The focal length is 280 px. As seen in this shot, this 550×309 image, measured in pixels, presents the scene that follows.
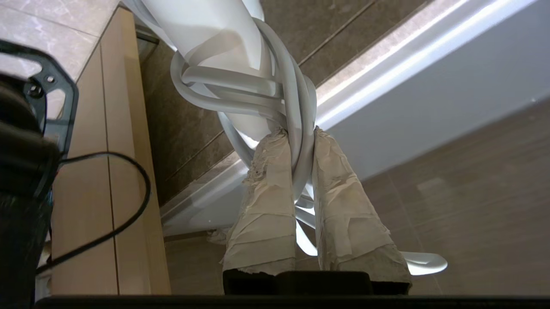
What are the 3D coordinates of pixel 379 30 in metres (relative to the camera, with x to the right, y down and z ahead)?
(0.145, -0.174, 0.381)

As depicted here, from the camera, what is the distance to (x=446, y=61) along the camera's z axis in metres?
0.434

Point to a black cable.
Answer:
[142, 209]

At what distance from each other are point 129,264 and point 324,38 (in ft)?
1.874

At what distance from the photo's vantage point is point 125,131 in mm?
662

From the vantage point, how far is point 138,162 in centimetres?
61.7

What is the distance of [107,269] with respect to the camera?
2.035ft

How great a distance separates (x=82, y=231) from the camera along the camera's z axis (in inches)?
29.63

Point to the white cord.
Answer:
(296, 103)

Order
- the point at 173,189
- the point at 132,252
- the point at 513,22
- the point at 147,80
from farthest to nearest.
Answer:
the point at 147,80 > the point at 173,189 > the point at 132,252 > the point at 513,22

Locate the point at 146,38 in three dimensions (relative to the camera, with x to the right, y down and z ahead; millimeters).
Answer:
(-408, -371, 864)

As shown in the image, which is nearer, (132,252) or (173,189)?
(132,252)

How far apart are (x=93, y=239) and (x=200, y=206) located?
10.80 inches

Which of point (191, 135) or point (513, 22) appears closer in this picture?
point (513, 22)

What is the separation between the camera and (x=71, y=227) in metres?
0.818

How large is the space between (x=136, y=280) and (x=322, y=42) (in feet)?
1.827

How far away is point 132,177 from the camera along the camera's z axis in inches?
24.16

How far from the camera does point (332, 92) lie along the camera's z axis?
1.454ft

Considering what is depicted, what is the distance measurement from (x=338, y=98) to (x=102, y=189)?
0.633 meters
